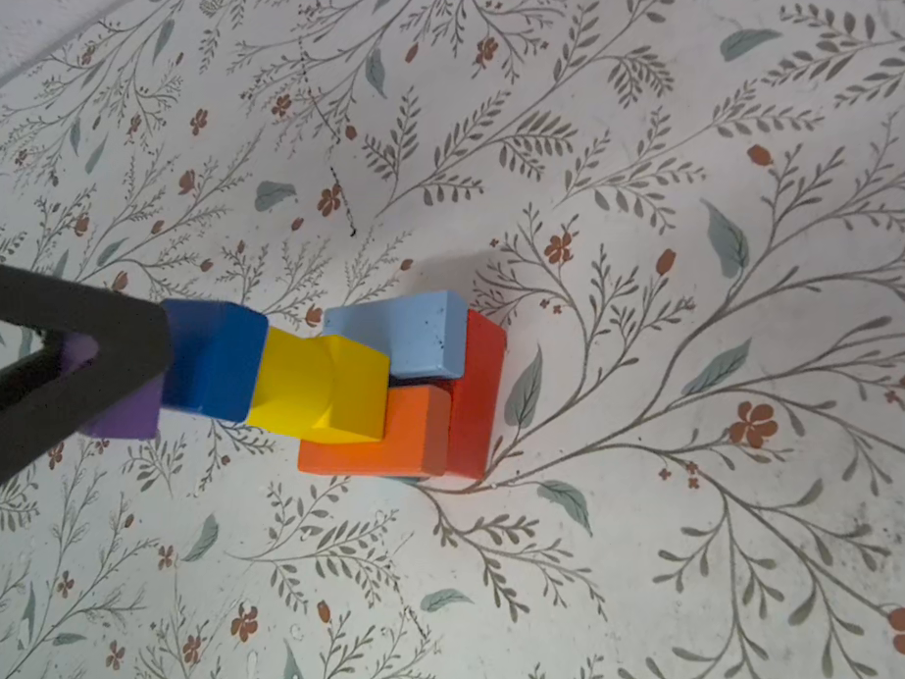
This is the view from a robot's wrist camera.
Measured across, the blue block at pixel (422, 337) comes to 30 mm.
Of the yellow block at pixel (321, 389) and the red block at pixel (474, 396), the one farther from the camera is the red block.
